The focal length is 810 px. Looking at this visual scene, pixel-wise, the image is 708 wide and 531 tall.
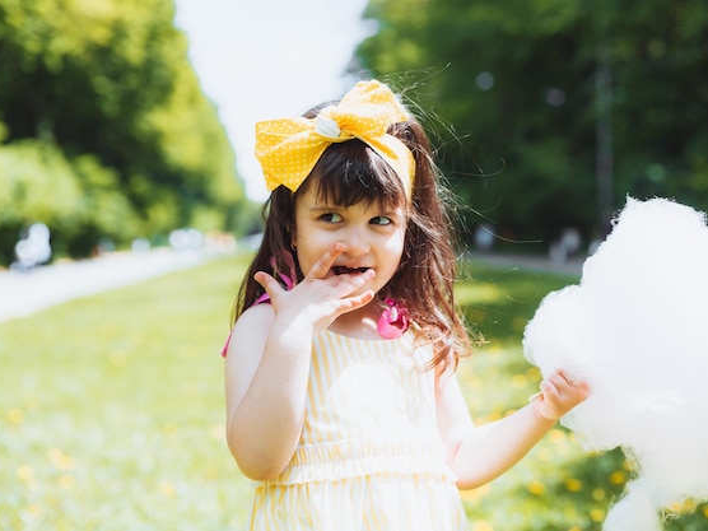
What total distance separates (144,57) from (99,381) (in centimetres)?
2976

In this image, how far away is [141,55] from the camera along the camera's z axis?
3336cm

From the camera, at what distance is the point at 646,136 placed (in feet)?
74.1

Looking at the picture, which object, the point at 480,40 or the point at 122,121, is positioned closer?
the point at 480,40

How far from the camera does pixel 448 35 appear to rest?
25784 millimetres

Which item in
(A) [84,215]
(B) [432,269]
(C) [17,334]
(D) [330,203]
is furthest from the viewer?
(A) [84,215]

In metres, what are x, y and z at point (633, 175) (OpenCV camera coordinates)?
(7.58, -2.45, 21.85)

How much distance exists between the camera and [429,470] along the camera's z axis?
1.65 meters

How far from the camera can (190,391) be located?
6169 millimetres

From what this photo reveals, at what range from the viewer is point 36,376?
7058 millimetres

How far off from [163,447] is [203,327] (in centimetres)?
578

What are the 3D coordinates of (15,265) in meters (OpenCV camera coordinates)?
(-10.02, 0.00, 24.30)

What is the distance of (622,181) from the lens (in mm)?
22326

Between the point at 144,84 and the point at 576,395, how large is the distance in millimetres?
35550

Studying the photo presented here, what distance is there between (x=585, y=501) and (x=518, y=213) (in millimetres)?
24125

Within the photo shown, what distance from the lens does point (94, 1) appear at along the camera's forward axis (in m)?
28.3

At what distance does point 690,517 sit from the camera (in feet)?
10.3

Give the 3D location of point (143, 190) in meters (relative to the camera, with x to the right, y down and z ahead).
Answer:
(-10.23, -3.65, 39.67)

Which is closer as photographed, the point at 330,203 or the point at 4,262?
the point at 330,203

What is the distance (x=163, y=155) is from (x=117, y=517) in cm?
3734

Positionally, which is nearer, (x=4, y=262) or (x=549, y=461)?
(x=549, y=461)

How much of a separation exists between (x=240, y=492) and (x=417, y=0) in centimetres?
3126

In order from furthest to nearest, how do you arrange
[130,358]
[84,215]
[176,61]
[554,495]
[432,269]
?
[176,61]
[84,215]
[130,358]
[554,495]
[432,269]
